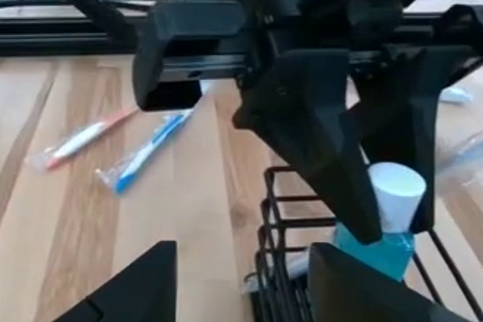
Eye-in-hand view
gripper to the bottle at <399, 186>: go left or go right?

right

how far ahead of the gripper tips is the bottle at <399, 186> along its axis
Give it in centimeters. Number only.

7.4

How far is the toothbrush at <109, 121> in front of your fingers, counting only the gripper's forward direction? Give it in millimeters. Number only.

353

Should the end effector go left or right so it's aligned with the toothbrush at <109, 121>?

left

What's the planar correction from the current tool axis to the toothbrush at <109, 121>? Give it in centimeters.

left 9.8, then down 5.2

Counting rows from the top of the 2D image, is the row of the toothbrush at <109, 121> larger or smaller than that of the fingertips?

smaller

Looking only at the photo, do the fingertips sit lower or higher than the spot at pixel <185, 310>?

higher

